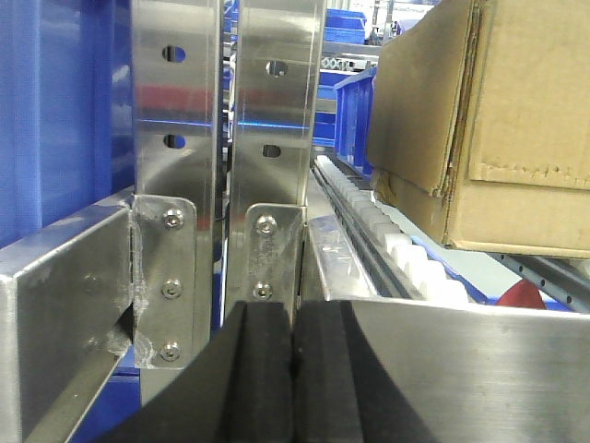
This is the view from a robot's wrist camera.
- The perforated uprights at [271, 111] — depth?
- The perforated uprights at [271, 111] sits about 26.7 centimetres away.
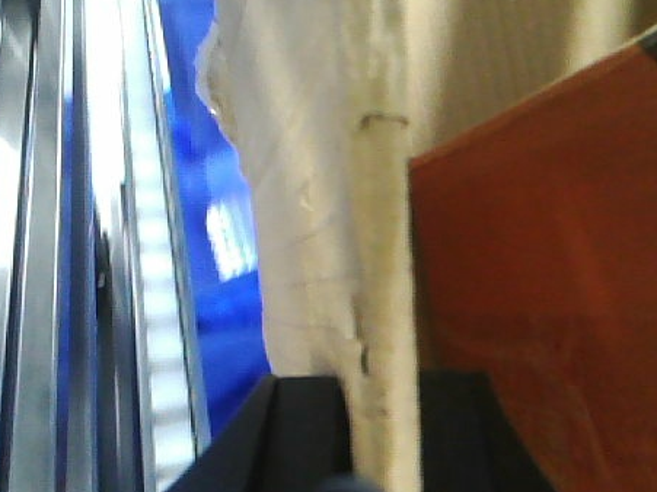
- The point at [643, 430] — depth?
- The point at [643, 430] sits about 13.7 centimetres away.
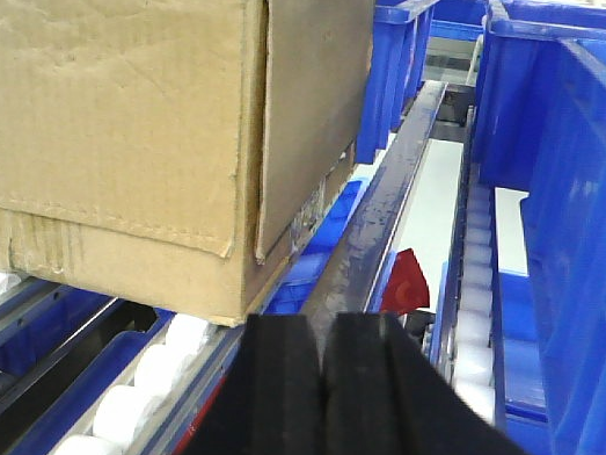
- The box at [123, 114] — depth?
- The box at [123, 114] sits about 30.1 centimetres away.
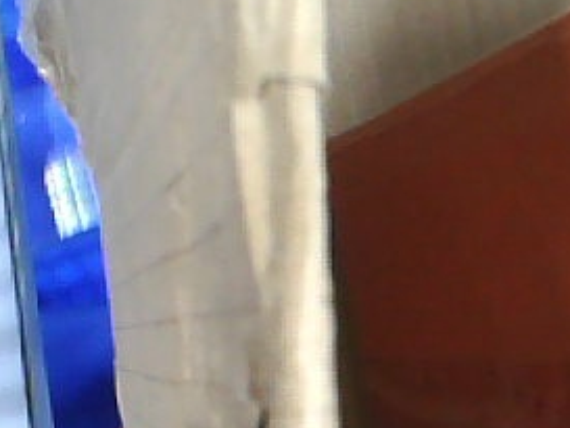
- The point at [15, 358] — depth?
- The point at [15, 358] sits about 47.3 centimetres away.
